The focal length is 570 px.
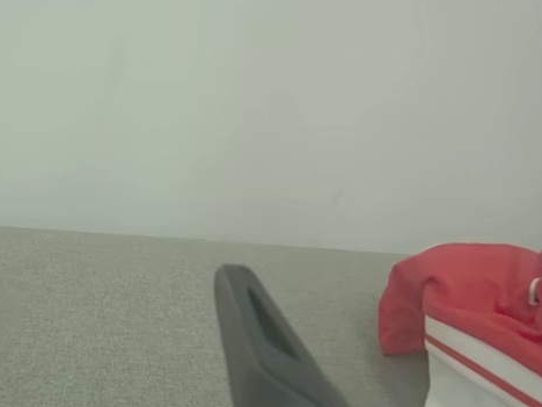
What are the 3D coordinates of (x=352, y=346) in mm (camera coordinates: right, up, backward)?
(49, -89, -373)

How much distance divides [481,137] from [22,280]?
547 millimetres

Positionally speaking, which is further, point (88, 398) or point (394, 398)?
point (394, 398)

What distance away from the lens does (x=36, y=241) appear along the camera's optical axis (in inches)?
17.06

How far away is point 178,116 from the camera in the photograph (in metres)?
0.625

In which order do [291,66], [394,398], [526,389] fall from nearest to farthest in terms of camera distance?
[526,389] → [394,398] → [291,66]

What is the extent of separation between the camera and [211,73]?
24.45 inches

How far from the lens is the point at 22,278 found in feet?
1.207

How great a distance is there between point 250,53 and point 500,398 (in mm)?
443

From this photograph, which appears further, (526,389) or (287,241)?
(287,241)

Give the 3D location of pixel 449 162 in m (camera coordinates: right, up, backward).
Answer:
(0.193, 0.042, -0.728)

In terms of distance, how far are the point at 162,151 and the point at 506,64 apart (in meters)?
0.373

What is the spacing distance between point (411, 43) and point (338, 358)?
41.9 centimetres

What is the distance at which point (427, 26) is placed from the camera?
670mm

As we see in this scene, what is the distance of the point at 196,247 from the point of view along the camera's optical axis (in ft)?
1.581

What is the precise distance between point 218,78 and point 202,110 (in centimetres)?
3.7

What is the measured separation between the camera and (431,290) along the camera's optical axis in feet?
1.070

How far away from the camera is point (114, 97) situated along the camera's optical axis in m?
0.599

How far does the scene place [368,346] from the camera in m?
0.377

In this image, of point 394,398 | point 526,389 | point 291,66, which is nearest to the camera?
point 526,389

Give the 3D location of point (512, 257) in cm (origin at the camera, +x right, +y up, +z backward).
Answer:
(12.3, -3.0, -34.4)

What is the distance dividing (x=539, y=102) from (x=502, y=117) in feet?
0.134
